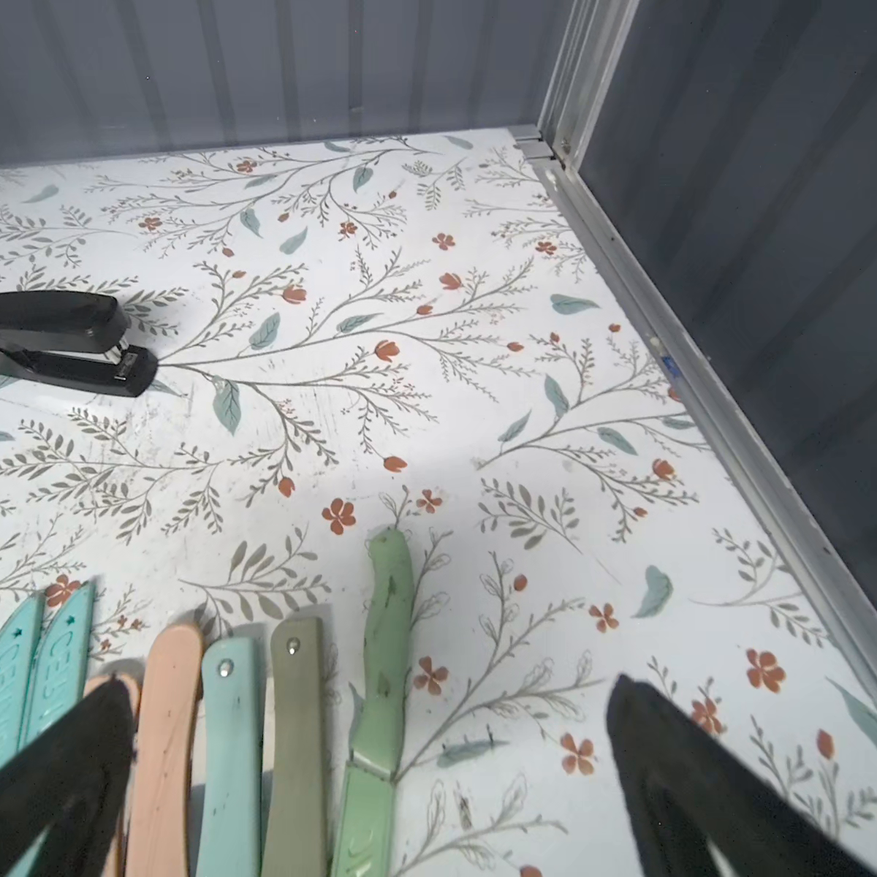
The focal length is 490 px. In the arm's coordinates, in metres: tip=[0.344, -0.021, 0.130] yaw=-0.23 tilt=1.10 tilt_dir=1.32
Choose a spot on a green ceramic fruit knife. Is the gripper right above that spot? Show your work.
Green ceramic fruit knife: at (365, 826)
Spot straight below the gripper: (367, 763)
Gap right in the picture ≈ 0.000 m
Gap up in the picture ≈ -0.018 m
Picture right, in the arm's axes = (cos(yaw), sin(yaw)) = (cos(-0.23), sin(-0.23)) = (0.974, -0.228)
Picture up, in the arm's axes = (-sin(yaw), cos(yaw)) = (0.228, 0.974)
Move = gap right × picture right + gap up × picture up = 0.000 × (0.974, -0.228) + (-0.018) × (0.228, 0.974) = (-0.004, -0.018) m
Target = tip + move = (0.344, -0.021) + (-0.004, -0.018) = (0.340, -0.039) m
Length of the move = √((-0.004)² + (-0.018)²) = 0.018 m
Lined up (within 0.02 m)? 0.018 < 0.02, so yes
